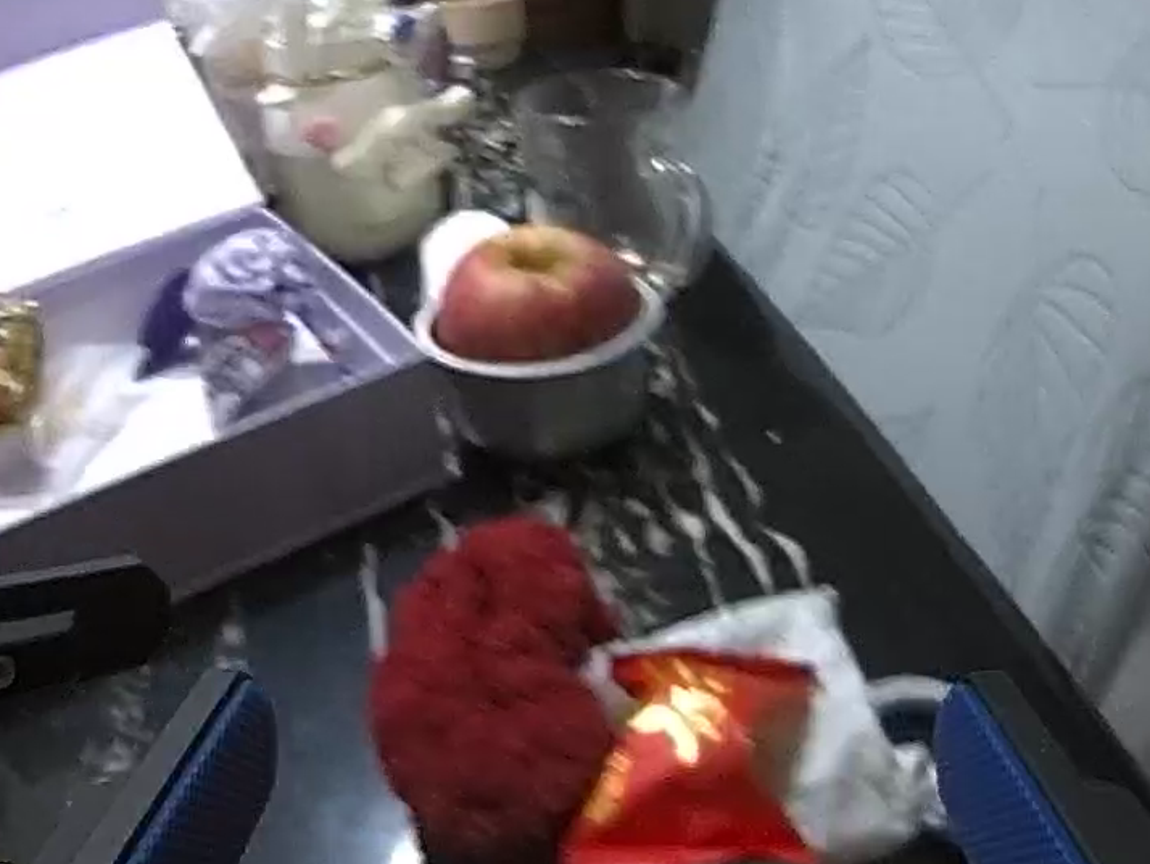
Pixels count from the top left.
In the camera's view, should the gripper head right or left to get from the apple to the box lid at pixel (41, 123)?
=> left
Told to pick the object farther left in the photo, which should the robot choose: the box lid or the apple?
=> the box lid
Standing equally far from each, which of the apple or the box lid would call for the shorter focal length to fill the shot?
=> the box lid
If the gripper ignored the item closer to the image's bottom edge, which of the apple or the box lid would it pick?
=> the box lid
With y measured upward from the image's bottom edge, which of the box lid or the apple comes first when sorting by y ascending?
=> the apple
